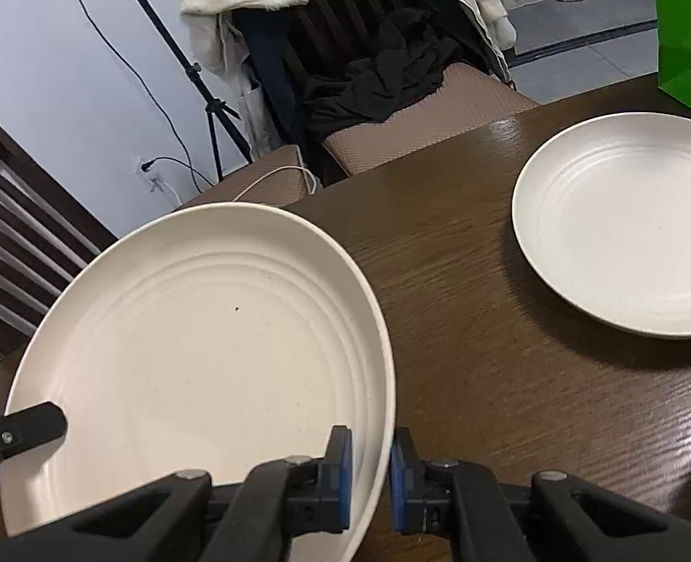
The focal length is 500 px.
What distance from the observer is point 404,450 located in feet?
0.37

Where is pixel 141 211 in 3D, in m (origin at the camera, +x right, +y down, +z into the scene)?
(-0.561, -0.198, 1.286)

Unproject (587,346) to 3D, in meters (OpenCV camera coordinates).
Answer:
(0.139, 0.036, 0.261)

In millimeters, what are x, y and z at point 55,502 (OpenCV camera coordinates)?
(-127, 92, 172)

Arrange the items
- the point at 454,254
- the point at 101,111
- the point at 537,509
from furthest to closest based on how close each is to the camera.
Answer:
1. the point at 101,111
2. the point at 454,254
3. the point at 537,509

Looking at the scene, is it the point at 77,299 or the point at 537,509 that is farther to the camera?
the point at 77,299

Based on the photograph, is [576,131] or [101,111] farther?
[101,111]

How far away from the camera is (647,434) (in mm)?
215

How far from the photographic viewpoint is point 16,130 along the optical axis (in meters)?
0.87

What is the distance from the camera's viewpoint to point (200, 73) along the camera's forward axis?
1358 mm

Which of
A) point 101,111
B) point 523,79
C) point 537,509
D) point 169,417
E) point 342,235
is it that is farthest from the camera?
point 523,79

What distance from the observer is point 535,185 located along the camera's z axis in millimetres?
320

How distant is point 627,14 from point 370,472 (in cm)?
245.4

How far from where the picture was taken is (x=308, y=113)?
1.05 meters

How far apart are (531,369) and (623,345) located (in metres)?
0.06

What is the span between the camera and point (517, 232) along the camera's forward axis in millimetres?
293

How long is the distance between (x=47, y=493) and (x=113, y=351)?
0.236 ft

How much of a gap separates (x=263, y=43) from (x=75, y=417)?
941 millimetres

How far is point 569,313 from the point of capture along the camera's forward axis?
0.911 ft

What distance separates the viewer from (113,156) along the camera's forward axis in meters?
1.22

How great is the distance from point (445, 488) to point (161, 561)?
5.8 cm

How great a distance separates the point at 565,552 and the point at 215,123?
157.9cm

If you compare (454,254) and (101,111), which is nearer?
(454,254)
